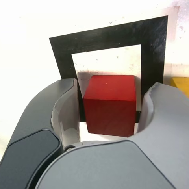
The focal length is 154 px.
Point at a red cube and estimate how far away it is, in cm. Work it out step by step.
Pixel: (110, 104)
Edge pixels: (84, 105), (136, 105)
Apparent span = 136 - 84 = 52 px
Real span ≈ 3.8 cm
Distance from the camera = focal length × real span / apparent span = 154 × 3.8 / 52 = 11.3 cm
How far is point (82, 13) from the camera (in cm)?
12.3
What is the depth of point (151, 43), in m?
0.122
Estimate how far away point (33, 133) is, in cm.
7.4
